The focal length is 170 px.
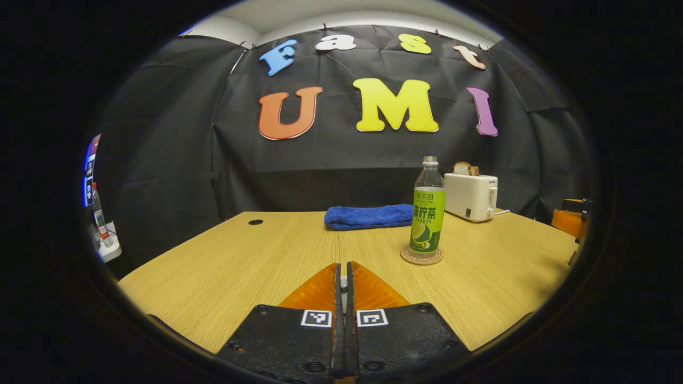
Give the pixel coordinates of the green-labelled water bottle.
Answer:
(428, 212)

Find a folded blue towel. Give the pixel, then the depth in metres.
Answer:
(368, 216), 0.505 metres

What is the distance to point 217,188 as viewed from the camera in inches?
26.37

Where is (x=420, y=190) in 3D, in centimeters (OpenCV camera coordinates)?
(13.2, -0.9, 26.3)

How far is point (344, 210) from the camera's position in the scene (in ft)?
1.787

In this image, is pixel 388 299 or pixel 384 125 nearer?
pixel 388 299

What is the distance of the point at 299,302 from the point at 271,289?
0.541 feet

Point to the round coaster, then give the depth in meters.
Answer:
(421, 256), 0.271 meters

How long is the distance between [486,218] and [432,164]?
0.360 metres

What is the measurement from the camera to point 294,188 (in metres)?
0.663

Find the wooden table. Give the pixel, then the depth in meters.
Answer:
(240,261), 0.273 meters

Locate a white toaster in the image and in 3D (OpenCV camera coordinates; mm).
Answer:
(472,196), at (400, 6, 409)

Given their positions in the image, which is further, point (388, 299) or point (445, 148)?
point (445, 148)

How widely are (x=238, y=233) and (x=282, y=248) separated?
186 millimetres

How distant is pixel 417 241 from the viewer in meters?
0.274

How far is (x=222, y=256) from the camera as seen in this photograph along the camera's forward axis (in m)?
0.282

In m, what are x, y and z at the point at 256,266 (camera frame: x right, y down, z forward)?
(-0.159, 0.152, 0.265)

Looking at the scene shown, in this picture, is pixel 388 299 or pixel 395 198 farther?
pixel 395 198

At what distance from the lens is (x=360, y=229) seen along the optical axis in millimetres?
461

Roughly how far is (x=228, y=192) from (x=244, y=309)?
0.711 metres

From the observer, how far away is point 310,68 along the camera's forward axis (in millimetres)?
619

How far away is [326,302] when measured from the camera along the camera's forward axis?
0.282 feet
